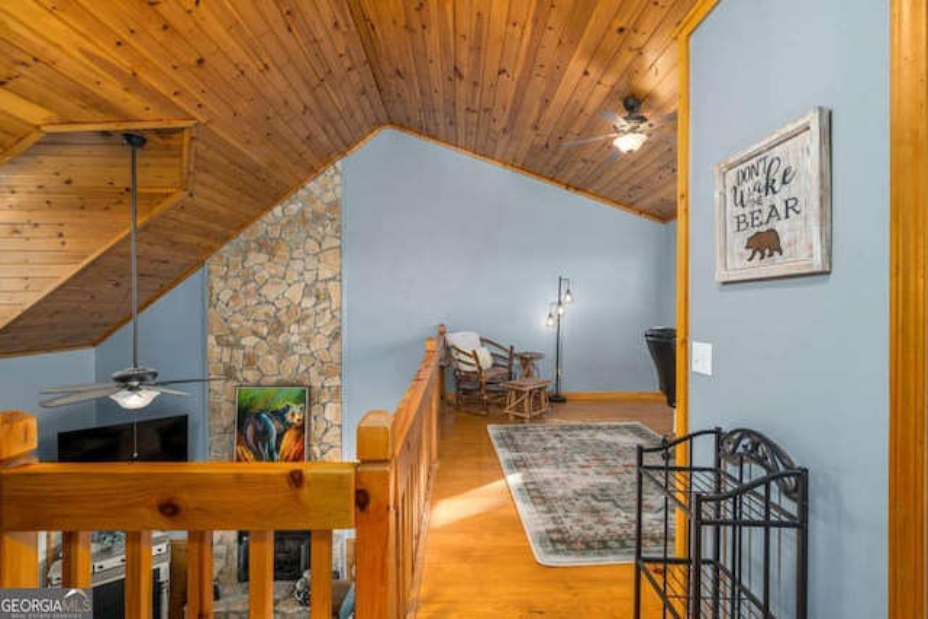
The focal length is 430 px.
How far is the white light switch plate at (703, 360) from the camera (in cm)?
186.8
